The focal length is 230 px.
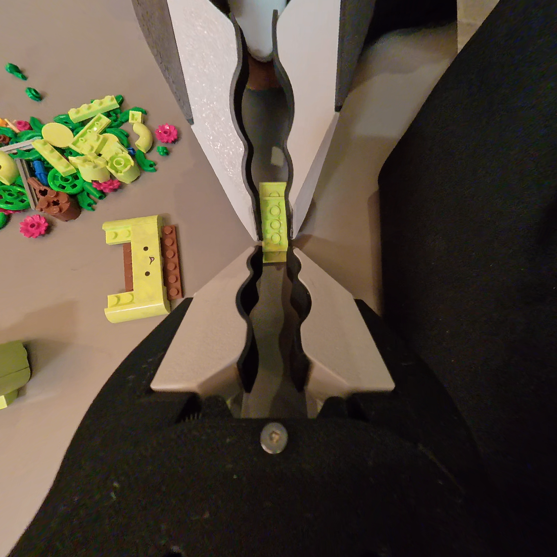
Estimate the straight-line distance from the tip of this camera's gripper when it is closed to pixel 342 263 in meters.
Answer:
0.043

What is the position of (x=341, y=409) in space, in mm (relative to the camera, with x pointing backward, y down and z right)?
(-58, 33, 16)

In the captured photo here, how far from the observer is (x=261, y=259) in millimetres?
136

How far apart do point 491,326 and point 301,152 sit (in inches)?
4.67

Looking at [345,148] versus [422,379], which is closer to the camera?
[422,379]

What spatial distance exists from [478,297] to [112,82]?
27.5cm

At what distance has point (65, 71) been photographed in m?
0.173

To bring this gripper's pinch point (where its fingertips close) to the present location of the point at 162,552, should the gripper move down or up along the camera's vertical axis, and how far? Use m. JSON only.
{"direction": "down", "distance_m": 0.057}

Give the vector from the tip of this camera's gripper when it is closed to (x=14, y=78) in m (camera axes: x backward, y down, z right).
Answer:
(-0.016, -0.130, -0.191)

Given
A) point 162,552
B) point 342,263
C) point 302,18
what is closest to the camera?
point 162,552

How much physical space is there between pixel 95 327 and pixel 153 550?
0.441 ft

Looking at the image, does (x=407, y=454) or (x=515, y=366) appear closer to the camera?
(x=407, y=454)

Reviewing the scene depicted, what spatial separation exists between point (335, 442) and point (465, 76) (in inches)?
7.62

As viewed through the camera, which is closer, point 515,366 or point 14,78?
point 515,366

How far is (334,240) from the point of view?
0.160 metres

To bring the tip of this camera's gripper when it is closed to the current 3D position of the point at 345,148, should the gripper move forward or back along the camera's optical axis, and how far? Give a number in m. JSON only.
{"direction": "forward", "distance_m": 0.024}

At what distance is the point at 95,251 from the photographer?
0.147 meters

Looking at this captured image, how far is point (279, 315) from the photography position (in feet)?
0.481

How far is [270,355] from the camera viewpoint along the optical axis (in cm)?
14.1

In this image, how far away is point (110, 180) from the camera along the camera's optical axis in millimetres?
154

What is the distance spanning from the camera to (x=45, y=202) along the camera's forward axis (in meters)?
0.139

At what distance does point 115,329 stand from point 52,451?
2.62 inches

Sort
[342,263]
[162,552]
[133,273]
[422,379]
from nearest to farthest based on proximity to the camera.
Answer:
[162,552] < [422,379] < [133,273] < [342,263]

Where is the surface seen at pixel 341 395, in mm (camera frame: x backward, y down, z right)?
(-64, 32, 17)

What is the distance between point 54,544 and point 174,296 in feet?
0.360

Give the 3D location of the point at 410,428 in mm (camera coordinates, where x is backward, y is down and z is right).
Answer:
(-55, 36, 31)

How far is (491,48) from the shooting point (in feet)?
0.414
